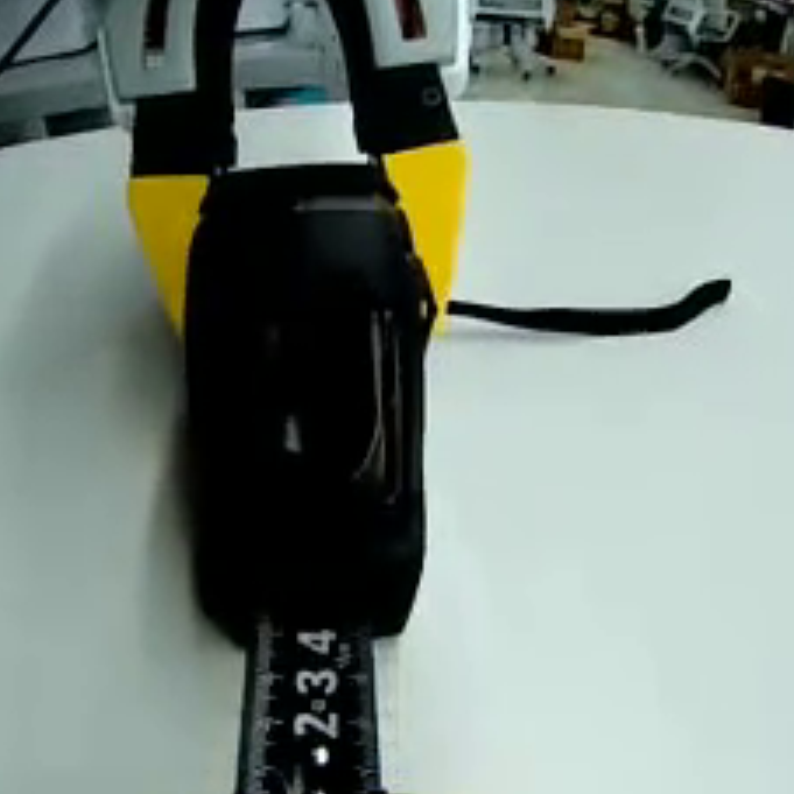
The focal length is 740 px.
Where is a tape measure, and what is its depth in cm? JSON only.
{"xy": [306, 781], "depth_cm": 11.9}
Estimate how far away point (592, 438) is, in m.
0.20
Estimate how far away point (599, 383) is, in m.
0.23
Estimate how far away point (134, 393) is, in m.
0.24
